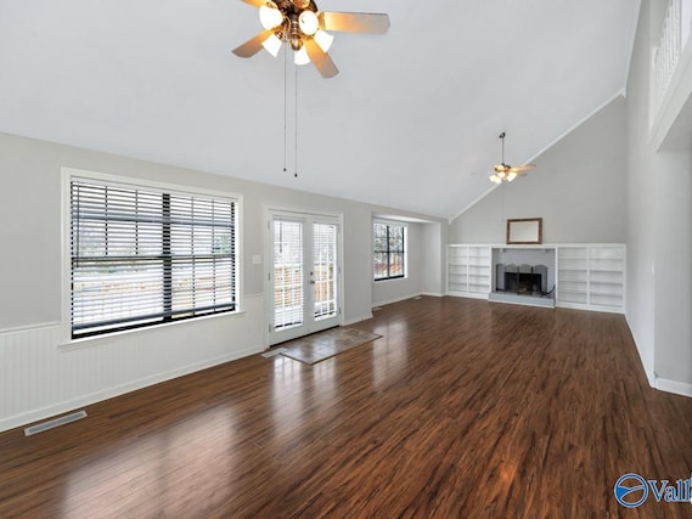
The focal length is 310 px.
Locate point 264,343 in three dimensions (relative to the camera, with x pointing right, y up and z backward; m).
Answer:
(-1.18, -1.22, -4.54)

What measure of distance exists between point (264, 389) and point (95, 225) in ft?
7.74

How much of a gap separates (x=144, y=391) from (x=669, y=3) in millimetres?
6249

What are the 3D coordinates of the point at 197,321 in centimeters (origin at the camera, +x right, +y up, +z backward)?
(-180, -76, -382)

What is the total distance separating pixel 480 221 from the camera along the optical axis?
343 inches

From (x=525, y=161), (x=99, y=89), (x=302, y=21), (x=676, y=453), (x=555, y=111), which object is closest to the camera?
(x=302, y=21)

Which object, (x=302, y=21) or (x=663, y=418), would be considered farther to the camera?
(x=663, y=418)

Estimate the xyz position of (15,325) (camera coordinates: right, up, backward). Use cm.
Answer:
(-280, -56, -269)

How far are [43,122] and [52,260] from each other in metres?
1.18

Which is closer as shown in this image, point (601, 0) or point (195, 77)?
point (195, 77)

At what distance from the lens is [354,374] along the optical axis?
3.65m

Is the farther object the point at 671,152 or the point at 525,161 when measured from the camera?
the point at 525,161

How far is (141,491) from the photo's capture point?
195cm

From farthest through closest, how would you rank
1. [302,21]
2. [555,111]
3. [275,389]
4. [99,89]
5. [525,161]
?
1. [525,161]
2. [555,111]
3. [275,389]
4. [99,89]
5. [302,21]

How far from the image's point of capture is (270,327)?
4.63m

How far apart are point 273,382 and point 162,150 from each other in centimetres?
277

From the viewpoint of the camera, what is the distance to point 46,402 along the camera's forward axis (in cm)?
282

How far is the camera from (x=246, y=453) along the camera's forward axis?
229 cm

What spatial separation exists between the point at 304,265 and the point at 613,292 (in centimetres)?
690

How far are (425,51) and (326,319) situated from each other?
417 centimetres

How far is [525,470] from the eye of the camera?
2.05 meters

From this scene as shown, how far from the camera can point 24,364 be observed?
2732mm

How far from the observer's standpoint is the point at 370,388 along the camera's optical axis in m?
3.31
